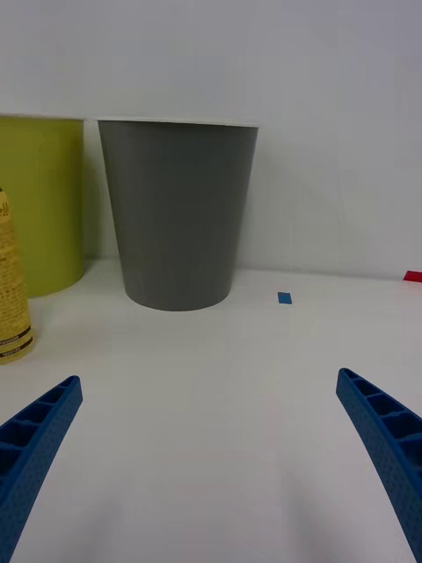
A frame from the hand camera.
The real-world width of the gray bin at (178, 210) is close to 169 mm.
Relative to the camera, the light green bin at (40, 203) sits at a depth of 430 mm.
